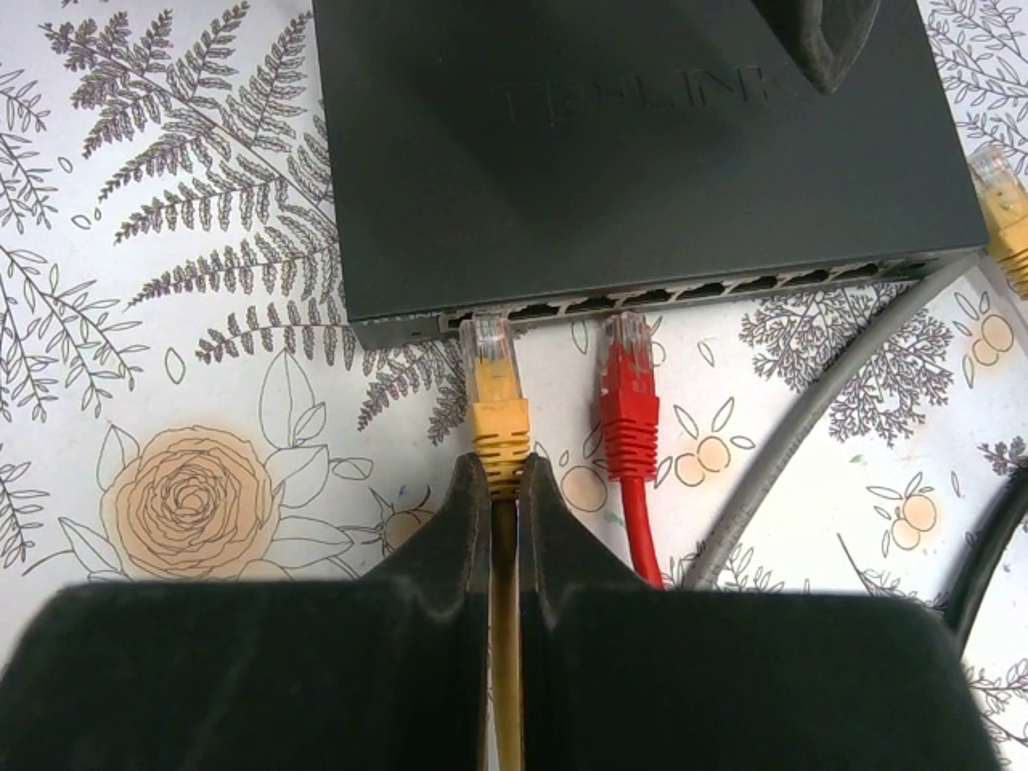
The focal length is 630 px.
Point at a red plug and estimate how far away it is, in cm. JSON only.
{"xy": [630, 405], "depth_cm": 15.7}
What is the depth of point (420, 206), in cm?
14.7
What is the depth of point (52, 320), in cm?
15.9
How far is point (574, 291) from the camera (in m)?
0.15
